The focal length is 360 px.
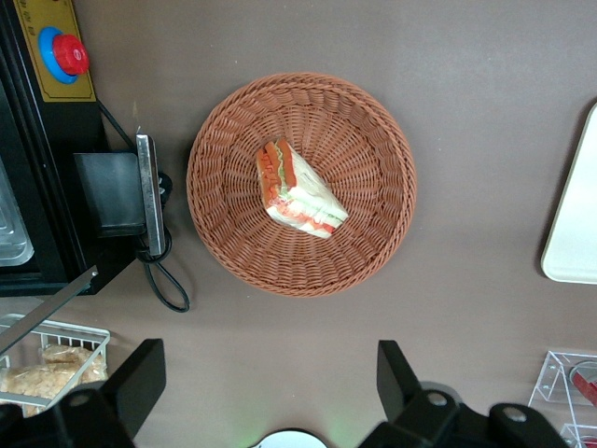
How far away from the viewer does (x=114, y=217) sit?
0.467 meters

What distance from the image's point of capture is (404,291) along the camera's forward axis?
56.4 cm

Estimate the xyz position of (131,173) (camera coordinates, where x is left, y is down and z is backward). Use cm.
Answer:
(21.2, -6.9, -44.9)

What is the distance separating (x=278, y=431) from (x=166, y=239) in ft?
1.365

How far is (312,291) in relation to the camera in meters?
0.508

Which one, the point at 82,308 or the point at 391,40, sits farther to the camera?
the point at 82,308

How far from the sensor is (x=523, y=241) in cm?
52.5

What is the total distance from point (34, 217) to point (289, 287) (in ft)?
1.028

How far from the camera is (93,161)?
1.441 feet

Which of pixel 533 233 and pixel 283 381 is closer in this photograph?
pixel 533 233

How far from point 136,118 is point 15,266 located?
238mm

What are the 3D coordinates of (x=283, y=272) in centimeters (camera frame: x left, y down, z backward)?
(2.6, 6.3, -52.7)

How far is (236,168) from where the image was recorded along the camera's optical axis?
19.59 inches

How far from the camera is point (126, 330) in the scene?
61.8 centimetres

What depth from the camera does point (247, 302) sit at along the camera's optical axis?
586 millimetres

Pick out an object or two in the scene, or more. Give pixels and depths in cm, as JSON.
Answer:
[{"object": "round reddish-brown basket", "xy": [372, 243], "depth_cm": 50.2}, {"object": "red stop button", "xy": [63, 53], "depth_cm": 38.7}, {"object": "sandwich", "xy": [296, 192], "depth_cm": 38.2}, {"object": "cream tray", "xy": [570, 224], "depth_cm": 50.9}]

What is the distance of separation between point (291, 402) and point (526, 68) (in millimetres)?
629

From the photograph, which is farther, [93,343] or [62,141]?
[93,343]
